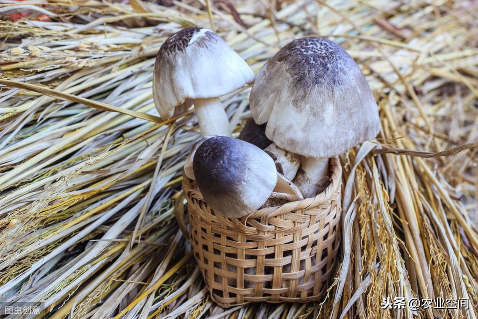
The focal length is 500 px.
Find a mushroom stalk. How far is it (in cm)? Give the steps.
Location: (312, 176)
Edge pixels: (305, 197), (319, 157)
Span in the image = √((319 - 305)² + (197 - 157)²) = 42 px
Physical span ≈ 2.9 cm
Depth = focal length × physical span / span in the image = 500 × 2.9 / 42 = 34.5 cm
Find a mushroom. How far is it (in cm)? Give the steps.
Location: (314, 106)
Edge pixels: (301, 39), (327, 182)
Span in the image = √((327 - 301)² + (182 - 39)²) = 145 px
Physical span ≈ 9.2 cm
Depth = focal length × physical span / span in the image = 500 × 9.2 / 145 = 31.7 cm
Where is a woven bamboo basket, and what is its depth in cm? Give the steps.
Location: (267, 247)
Edge pixels: (195, 257), (337, 238)
Span in the image = √((337 - 195)² + (257 - 238)²) = 143 px
Physical span ≈ 9.6 cm
Depth = focal length × physical span / span in the image = 500 × 9.6 / 143 = 33.6 cm
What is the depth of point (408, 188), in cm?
40.2
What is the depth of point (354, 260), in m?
0.358
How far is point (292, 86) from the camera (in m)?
0.315
